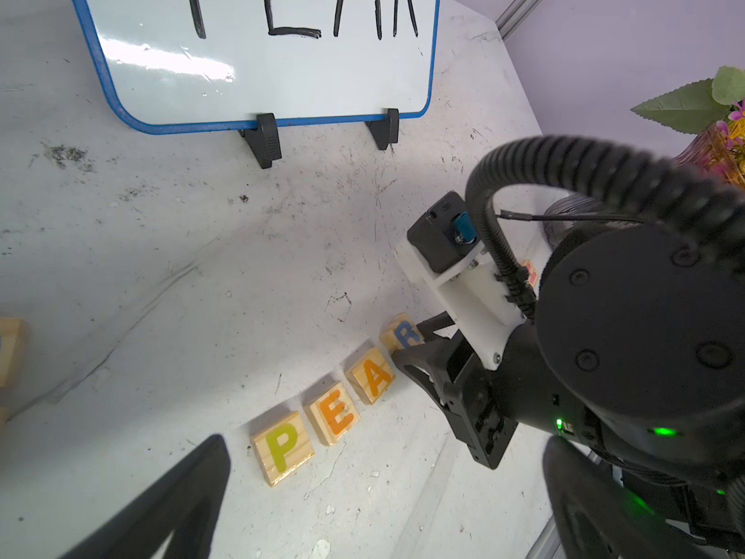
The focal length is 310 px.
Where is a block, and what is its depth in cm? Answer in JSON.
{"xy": [284, 449], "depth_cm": 19.6}
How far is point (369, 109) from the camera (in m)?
0.31
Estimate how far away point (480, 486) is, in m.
0.29
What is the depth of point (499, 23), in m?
0.68
